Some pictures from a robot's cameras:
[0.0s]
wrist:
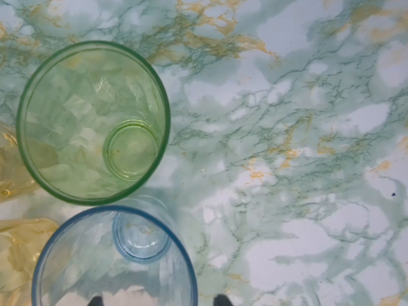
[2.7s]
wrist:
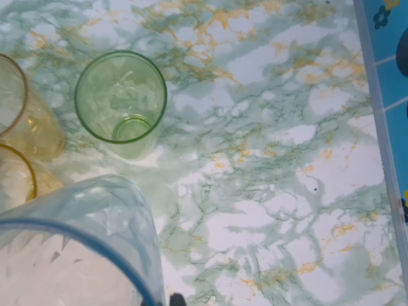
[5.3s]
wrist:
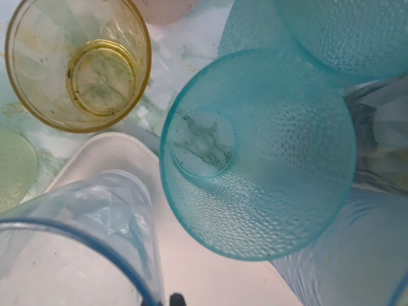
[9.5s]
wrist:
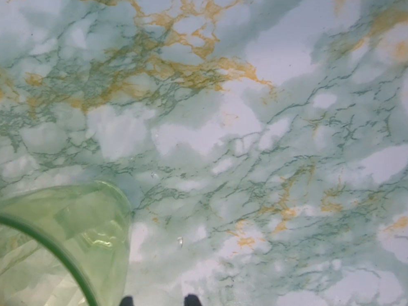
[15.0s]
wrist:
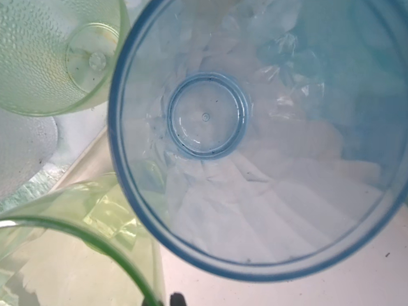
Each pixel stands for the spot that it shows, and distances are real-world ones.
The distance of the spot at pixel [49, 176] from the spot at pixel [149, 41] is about 0.180 meters.
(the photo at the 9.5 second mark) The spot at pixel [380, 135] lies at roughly 0.240 meters from the camera.
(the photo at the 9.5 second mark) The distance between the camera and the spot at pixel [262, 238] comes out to 0.231 meters.
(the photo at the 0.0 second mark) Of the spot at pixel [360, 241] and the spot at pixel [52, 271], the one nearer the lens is the spot at pixel [52, 271].
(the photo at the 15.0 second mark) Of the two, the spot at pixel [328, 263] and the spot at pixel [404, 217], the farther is the spot at pixel [404, 217].
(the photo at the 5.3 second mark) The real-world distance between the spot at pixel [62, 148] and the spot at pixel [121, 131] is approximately 0.049 meters.
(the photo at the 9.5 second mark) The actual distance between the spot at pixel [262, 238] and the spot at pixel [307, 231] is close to 0.036 meters.
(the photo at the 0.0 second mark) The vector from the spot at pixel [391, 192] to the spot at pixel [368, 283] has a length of 0.084 meters.
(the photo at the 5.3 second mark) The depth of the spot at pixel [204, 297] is 0.233 meters.
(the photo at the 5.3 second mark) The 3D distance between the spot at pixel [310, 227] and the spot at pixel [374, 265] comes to 0.023 meters.
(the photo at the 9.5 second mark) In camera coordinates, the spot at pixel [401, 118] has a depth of 0.241 meters.
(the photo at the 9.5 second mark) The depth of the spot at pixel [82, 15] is 0.202 meters.
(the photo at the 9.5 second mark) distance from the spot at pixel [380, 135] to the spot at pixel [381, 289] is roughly 0.115 meters
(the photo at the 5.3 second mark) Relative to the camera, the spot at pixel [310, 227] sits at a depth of 0.124 meters.
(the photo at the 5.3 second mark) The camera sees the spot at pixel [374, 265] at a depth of 0.111 meters.
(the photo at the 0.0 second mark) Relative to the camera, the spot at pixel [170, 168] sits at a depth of 0.278 meters.
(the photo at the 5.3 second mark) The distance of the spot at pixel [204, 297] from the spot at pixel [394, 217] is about 0.160 meters.
